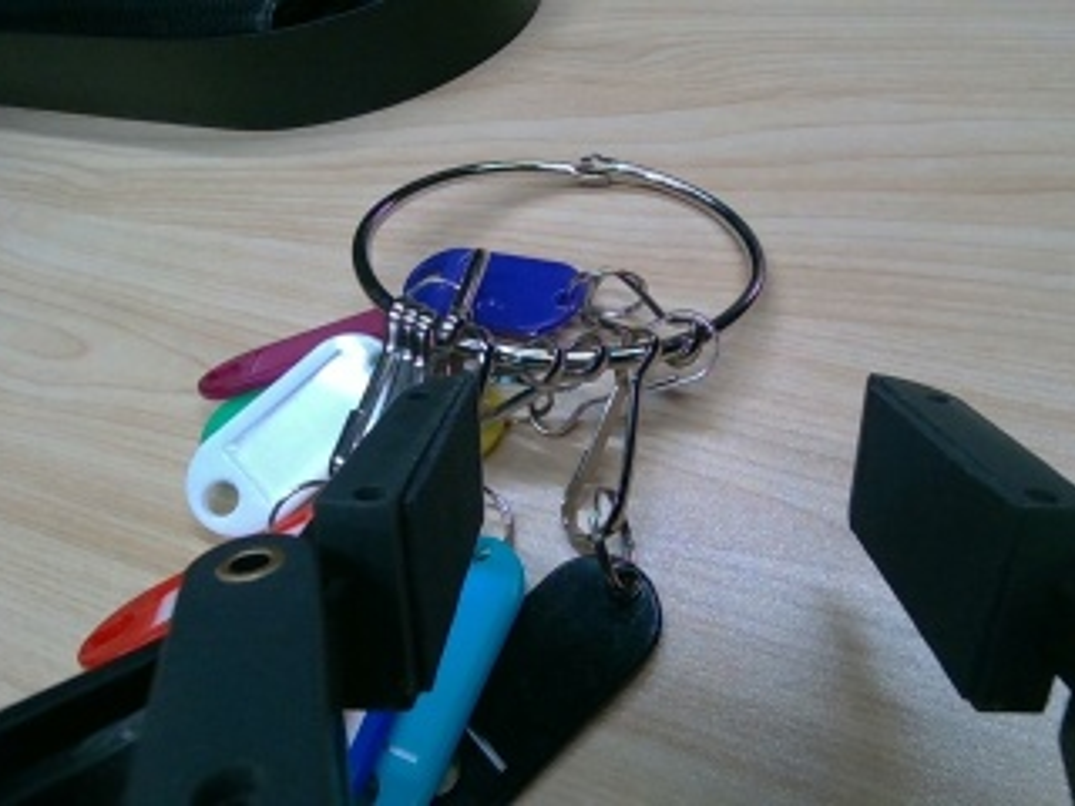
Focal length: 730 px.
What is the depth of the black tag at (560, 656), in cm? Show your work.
Actual size ~ 3.8 cm
Endpoints: (460, 761), (639, 575)
Size in pixels = sqrt((639 - 460)**2 + (761 - 575)**2) = 258 px
Distance = focal length * actual size / size in pixels = 730 * 3.8 / 258 = 10.8 cm
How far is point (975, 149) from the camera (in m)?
0.182
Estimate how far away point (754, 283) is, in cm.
15.0
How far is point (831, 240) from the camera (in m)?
0.168
